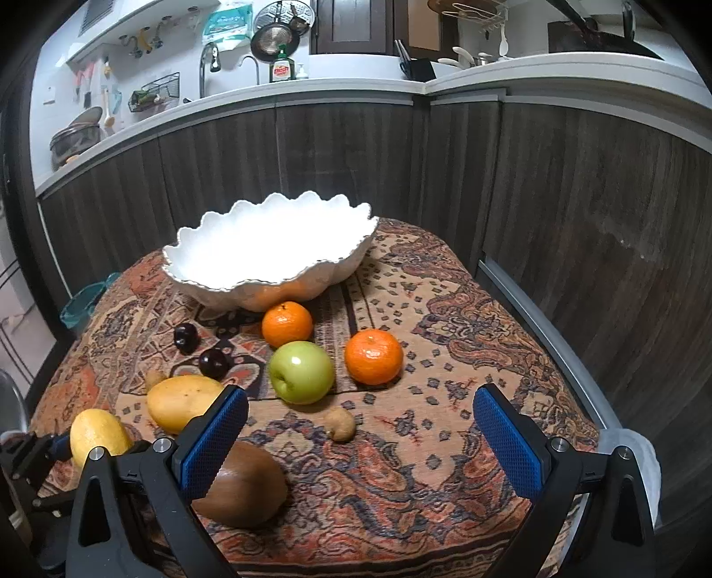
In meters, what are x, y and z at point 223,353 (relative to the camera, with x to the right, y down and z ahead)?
(-0.132, 0.046, 0.241)

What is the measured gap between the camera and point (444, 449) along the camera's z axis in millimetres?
162

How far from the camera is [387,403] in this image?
199 millimetres

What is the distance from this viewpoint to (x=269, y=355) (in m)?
0.241

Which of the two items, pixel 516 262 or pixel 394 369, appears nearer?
pixel 394 369

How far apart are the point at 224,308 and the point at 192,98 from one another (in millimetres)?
1300

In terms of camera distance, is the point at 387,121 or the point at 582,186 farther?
the point at 387,121

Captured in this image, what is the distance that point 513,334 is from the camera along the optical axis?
0.825 feet

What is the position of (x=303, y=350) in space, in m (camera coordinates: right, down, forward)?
(-0.039, 0.031, 0.188)

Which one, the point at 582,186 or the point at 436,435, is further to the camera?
the point at 582,186

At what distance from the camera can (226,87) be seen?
85.4cm

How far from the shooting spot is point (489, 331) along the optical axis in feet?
0.843

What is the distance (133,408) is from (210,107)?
0.785 m

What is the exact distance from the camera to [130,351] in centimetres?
22.5

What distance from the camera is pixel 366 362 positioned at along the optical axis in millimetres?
198

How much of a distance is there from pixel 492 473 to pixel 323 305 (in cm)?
23.2

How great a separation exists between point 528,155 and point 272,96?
669 millimetres
